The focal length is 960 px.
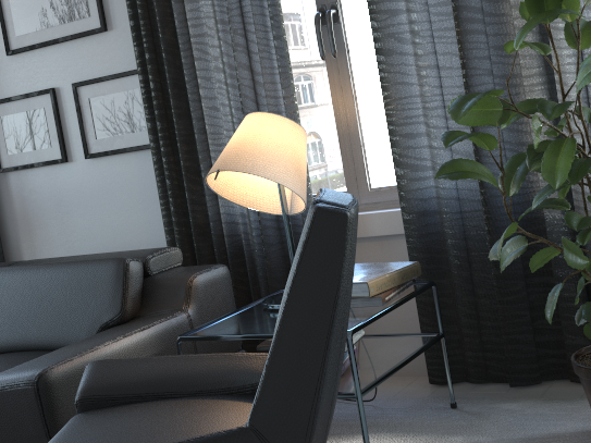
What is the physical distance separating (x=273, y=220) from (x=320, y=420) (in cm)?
167

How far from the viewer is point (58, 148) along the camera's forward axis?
4.18 m

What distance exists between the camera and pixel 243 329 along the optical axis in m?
2.82

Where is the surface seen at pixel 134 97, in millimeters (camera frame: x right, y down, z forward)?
(-655, -506, 3913)

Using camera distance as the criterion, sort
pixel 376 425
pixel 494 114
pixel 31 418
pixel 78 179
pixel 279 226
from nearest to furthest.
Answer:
pixel 494 114 < pixel 31 418 < pixel 376 425 < pixel 279 226 < pixel 78 179

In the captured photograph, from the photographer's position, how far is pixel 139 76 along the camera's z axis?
3787 millimetres

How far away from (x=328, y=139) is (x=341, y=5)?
49cm

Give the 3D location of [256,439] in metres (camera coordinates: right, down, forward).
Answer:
(-0.07, 0.41, 1.85)

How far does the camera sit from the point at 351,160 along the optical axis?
3505 millimetres

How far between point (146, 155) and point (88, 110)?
13.4 inches

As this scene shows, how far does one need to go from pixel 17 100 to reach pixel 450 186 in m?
2.09

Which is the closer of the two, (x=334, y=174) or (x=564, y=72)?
(x=564, y=72)

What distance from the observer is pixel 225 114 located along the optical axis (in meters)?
3.58

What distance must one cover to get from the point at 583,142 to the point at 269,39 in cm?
139

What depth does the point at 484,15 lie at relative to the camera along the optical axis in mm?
3032

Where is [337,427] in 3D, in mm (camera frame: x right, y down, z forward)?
(134, 647, 3080)

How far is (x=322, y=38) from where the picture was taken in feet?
11.4

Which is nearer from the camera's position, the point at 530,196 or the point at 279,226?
the point at 530,196

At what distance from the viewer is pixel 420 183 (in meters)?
3.23

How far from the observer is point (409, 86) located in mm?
3194

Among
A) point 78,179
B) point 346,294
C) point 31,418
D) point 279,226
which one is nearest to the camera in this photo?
point 346,294

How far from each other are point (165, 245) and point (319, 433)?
7.12 ft

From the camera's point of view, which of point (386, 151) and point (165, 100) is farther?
point (165, 100)
